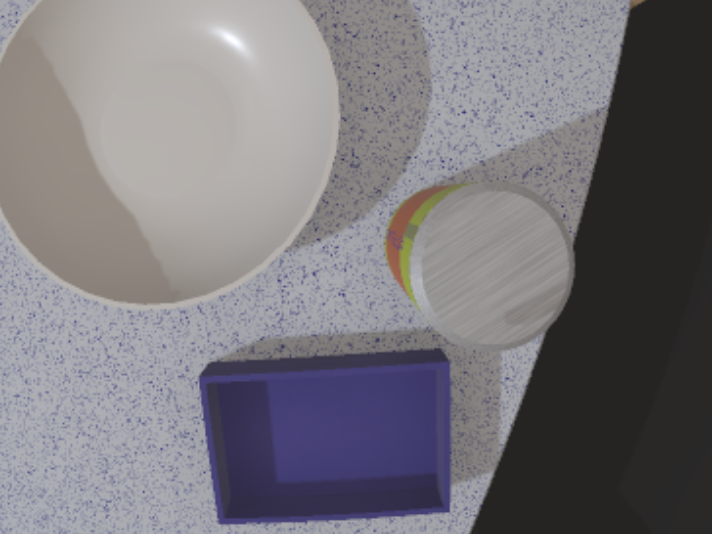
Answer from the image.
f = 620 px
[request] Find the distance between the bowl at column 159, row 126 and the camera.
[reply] 33.2 cm.
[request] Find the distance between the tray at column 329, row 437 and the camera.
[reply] 35.7 cm.
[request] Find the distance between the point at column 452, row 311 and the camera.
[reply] 23.0 cm.
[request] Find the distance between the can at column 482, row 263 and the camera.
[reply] 22.8 cm.
